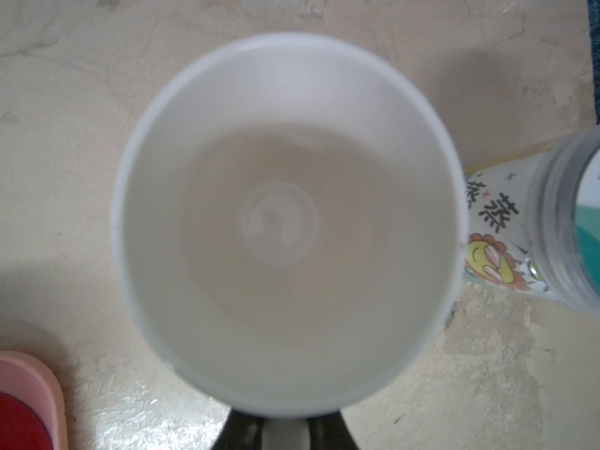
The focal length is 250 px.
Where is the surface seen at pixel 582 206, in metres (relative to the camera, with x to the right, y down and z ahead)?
(0.113, -0.007, 0.110)

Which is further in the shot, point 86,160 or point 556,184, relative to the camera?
point 86,160

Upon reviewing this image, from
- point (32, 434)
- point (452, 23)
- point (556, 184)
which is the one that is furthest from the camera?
point (452, 23)

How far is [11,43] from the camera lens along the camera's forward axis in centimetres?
14.3

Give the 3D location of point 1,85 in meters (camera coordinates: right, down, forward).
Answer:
(-0.184, -0.081, 0.142)

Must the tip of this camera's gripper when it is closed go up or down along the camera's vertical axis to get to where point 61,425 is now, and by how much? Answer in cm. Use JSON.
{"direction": "down", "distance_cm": 5.9}

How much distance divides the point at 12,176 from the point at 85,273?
71 millimetres

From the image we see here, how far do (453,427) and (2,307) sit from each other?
1.025 feet

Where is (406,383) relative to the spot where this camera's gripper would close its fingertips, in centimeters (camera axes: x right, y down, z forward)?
(8.4, 5.8, 9.6)

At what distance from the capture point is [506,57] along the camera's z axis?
20.9cm

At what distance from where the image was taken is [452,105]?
7.87 inches

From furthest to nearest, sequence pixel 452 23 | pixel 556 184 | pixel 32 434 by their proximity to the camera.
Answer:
1. pixel 452 23
2. pixel 32 434
3. pixel 556 184

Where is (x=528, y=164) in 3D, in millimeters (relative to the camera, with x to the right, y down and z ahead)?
(113, -28, 134)

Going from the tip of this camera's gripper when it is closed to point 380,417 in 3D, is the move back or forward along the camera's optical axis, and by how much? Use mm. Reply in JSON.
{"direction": "forward", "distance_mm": 91}

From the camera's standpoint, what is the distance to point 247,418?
0.062 m

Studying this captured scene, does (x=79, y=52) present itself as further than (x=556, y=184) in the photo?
Yes

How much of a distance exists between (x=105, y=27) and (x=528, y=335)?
0.367 meters

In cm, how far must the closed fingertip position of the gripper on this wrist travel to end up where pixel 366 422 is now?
13.2

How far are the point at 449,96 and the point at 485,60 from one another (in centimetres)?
4.3

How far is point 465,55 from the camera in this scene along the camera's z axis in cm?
20.3

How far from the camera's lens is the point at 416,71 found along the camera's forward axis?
195 mm

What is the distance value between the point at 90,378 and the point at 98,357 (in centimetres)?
1.3

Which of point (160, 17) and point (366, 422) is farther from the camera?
point (366, 422)

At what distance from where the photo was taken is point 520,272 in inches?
5.29

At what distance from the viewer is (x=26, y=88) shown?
14.5cm

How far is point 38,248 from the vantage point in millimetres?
145

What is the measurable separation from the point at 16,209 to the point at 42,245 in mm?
26
